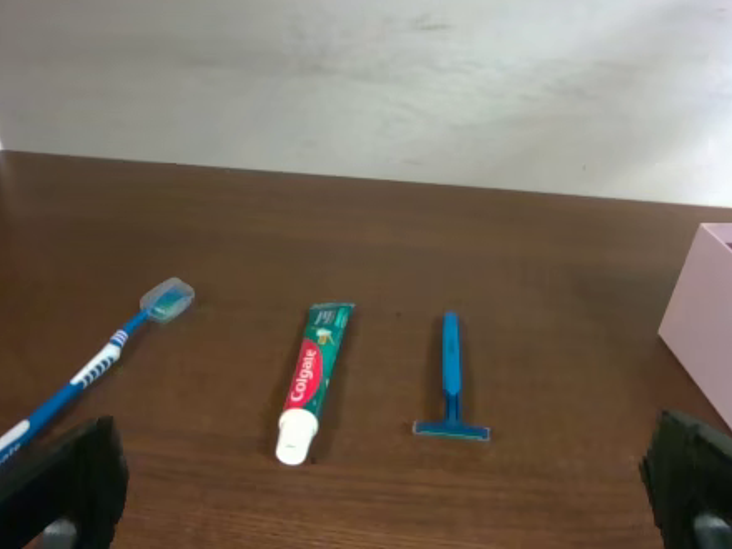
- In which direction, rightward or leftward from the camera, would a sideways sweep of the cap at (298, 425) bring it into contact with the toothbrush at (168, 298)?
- Leftward.
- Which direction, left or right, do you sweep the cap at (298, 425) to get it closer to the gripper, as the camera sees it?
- Right.
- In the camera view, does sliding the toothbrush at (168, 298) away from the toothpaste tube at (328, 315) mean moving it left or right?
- Left.
